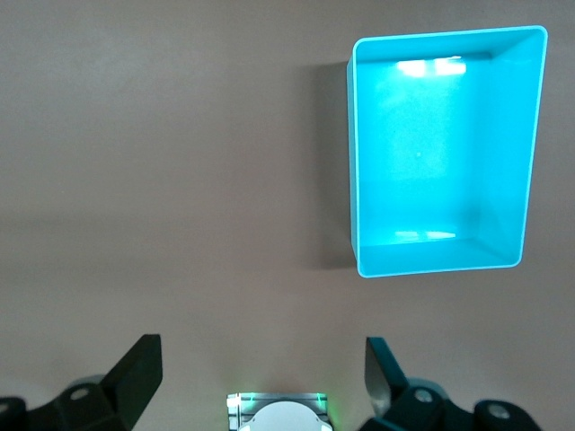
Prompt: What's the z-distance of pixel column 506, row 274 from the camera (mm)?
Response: 618 mm

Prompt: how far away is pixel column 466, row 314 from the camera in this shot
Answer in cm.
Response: 63.8 cm

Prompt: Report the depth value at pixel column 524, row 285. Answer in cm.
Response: 62.4 cm

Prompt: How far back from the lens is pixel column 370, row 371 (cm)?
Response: 13.9 cm

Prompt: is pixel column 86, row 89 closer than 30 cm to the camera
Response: no

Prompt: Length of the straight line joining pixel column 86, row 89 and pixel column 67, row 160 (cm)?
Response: 11.7 cm

